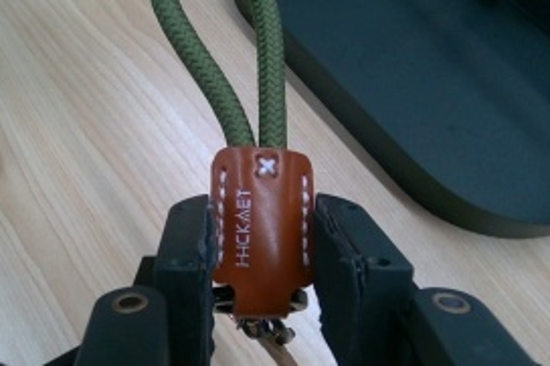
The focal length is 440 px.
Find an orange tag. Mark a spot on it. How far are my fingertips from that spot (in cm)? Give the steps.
Where the fingertips would meet: pixel (260, 231), depth ≈ 11.2 cm
Orange tag: pixel (263, 197), depth ≈ 9.8 cm
Ahead = object depth - fingertip depth = 9.8 - 11.2 = -1.4 cm
Right of the fingertips ≈ 0.0 cm
Down from the fingertips ≈ -0.8 cm
Distance = √(ahead² + right² + down²) = √((-1.4)² + 0.0² + (-0.8)²) = 1.6 cm
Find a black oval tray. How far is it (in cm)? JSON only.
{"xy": [484, 79], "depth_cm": 27.4}
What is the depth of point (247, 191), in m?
0.099
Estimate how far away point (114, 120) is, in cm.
27.6
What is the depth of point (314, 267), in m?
0.100
